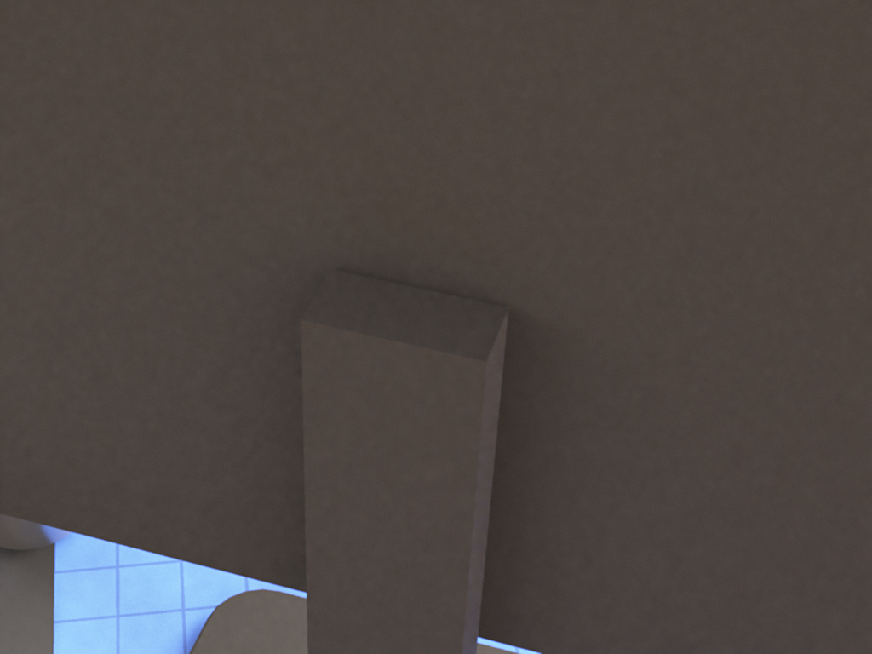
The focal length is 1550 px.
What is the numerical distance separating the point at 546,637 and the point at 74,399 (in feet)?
0.60

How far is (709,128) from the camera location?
15.61 inches

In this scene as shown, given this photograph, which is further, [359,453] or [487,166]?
[359,453]

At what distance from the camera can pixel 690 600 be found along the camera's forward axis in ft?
1.67

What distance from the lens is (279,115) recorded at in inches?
17.04

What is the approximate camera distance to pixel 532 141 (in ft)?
1.36

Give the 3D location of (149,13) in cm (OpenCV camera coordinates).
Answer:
(-7.9, -8.6, 42.4)

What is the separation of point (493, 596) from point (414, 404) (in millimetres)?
113

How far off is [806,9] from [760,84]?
0.077ft

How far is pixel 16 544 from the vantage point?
2.402 feet

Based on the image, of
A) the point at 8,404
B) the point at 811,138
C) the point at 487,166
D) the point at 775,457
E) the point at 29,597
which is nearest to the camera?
the point at 811,138

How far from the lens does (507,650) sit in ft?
2.31

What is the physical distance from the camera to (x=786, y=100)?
38.5cm

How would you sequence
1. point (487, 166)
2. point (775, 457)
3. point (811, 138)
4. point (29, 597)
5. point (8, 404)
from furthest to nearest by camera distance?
point (29, 597), point (8, 404), point (775, 457), point (487, 166), point (811, 138)

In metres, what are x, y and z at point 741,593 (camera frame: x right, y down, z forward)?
(0.099, 0.086, 0.500)

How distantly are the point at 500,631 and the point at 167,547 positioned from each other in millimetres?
127

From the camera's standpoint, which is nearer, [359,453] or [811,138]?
[811,138]

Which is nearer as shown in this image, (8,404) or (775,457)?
(775,457)

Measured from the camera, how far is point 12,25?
440 mm

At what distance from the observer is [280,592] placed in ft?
2.33

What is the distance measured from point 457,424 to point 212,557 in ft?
0.51

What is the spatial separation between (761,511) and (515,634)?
0.371 feet

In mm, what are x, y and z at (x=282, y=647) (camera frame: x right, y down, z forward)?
(-68, 143, 688)
